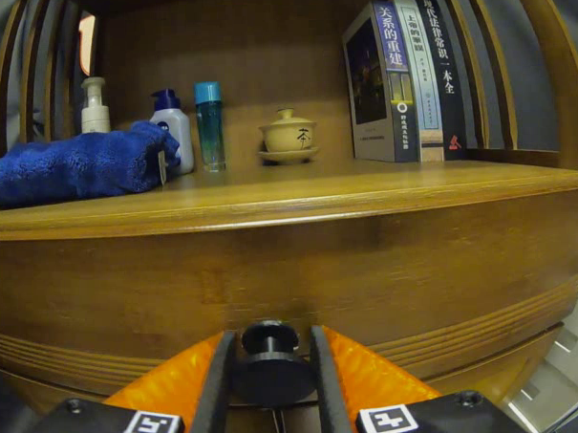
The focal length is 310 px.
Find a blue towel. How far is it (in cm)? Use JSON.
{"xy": [91, 165], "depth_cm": 20.6}
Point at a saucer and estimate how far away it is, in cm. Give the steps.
Position in the image: (282, 156)
Opposite edges: (263, 158), (315, 153)
Size in the image = √((315 − 263)² + (158 − 153)²) = 52 px
Actual size ≈ 7.3 cm
Distance = focal length × actual size ÷ size in the image = 310 × 7.3 ÷ 52 = 43.5 cm
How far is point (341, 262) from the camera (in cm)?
14.3
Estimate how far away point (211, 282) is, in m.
0.14
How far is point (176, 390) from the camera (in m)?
0.09
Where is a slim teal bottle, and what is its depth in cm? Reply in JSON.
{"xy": [205, 89], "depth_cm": 38.8}
